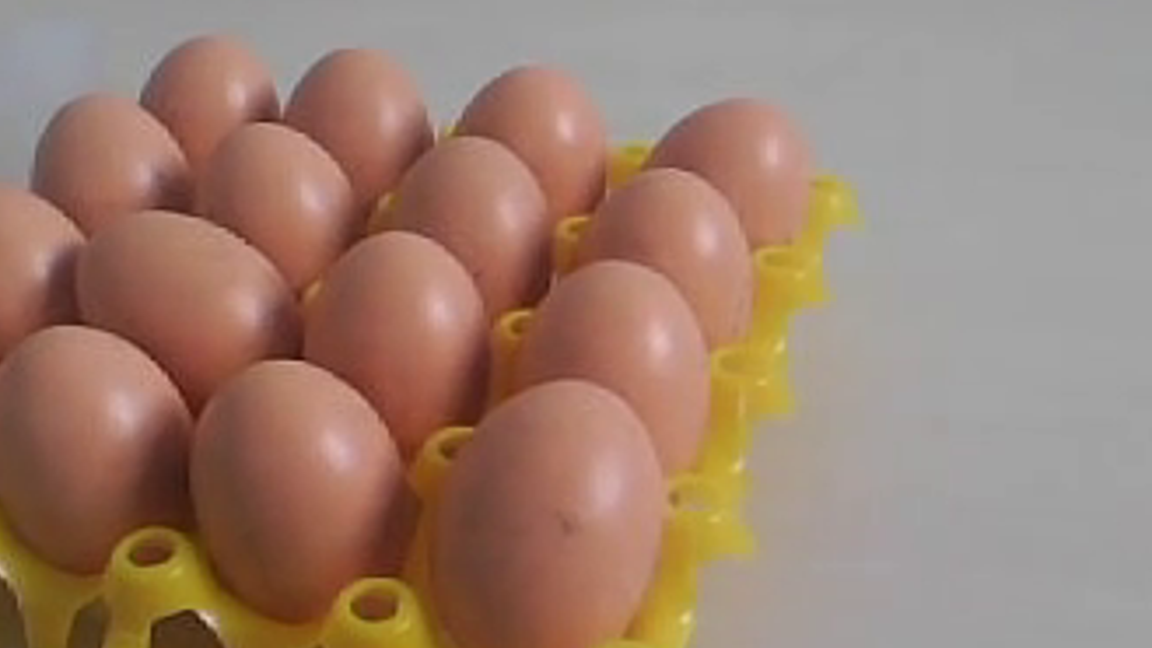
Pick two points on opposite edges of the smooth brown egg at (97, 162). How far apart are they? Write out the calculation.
True size ≈ 3.8 cm
Edges: (34, 179), (176, 141)
Size in pixels = √((176 − 34)² + (179 − 141)²) = 147 px
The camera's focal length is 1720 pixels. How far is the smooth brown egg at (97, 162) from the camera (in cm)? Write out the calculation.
Distance from the camera = focal length × true size ÷ size in pixels = 1720 × 3.8 ÷ 147 = 44.5 cm
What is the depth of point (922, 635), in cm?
37.2
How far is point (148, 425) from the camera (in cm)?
34.9
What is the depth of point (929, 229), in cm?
51.1
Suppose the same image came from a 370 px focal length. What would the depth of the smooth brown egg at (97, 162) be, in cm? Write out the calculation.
Distance from the camera = focal length × true size ÷ size in pixels = 370 × 3.8 ÷ 147 = 9.6 cm
